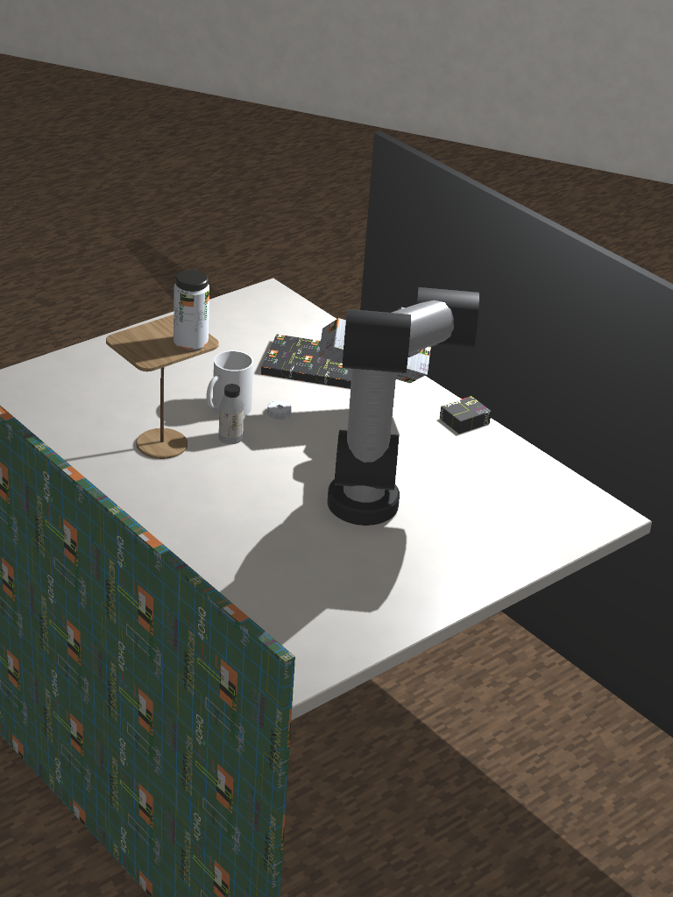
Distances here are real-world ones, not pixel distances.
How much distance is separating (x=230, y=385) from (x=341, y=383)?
320 mm

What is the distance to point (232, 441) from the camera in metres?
3.334

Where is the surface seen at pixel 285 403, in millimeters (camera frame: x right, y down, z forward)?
(-104, -91, 3446)

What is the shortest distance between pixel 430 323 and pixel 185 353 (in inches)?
18.71

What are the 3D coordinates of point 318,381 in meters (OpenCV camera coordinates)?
(-0.037, -0.139, 3.542)

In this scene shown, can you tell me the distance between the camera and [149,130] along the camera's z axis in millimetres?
6383

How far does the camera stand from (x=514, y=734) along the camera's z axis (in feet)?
12.411

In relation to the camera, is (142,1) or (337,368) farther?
(142,1)

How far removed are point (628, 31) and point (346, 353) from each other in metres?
3.556

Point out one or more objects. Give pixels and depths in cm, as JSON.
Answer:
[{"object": "bottle", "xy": [231, 415], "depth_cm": 330.0}, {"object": "gear", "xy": [279, 410], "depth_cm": 342.3}]

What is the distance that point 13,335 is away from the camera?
5.085 meters

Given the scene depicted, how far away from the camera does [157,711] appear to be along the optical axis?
3044 millimetres

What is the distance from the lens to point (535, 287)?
3677 mm

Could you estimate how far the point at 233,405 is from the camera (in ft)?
10.801

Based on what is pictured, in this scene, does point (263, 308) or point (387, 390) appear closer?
point (387, 390)

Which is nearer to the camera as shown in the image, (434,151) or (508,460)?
(508,460)

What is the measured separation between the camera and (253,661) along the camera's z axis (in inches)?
106.77

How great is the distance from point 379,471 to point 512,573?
30.0cm
